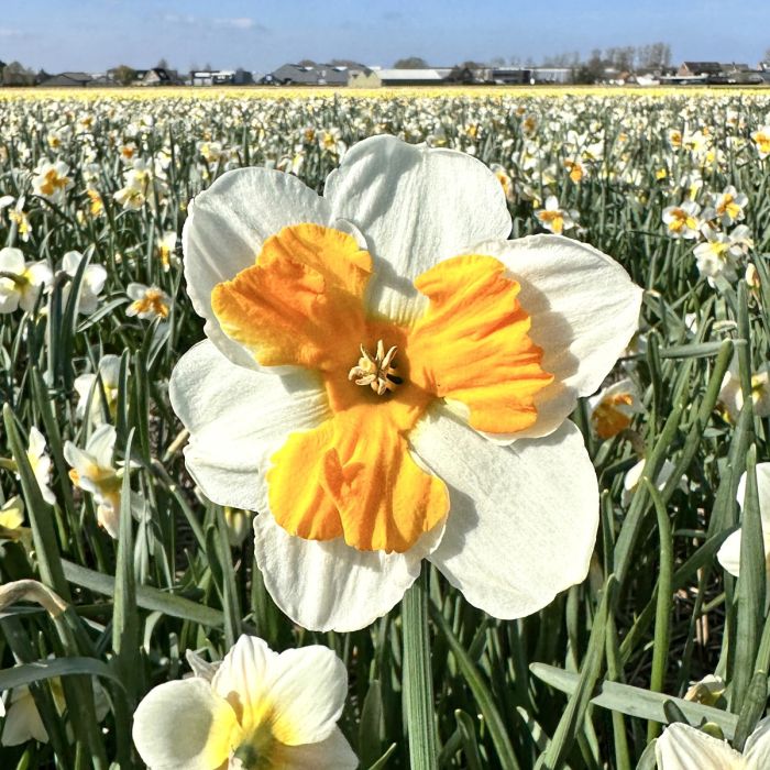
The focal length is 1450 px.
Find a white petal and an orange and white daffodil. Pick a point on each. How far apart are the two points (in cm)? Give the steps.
White petal: pixel (510, 513), depth ≈ 28.0 cm
Orange and white daffodil: pixel (395, 382), depth ≈ 28.3 cm
Gap in the image plane ≈ 3.4 cm
Depth gap = 28.3 − 28.0 = 0.3 cm
Total distance = √(gap in the image plane² + depth gap²) = √(3.4² + 0.3²) = 3.4 cm
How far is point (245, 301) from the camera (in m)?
0.274
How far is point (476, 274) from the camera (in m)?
0.272
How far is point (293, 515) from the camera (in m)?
0.270
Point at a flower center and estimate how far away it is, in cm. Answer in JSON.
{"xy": [376, 370], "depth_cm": 27.8}
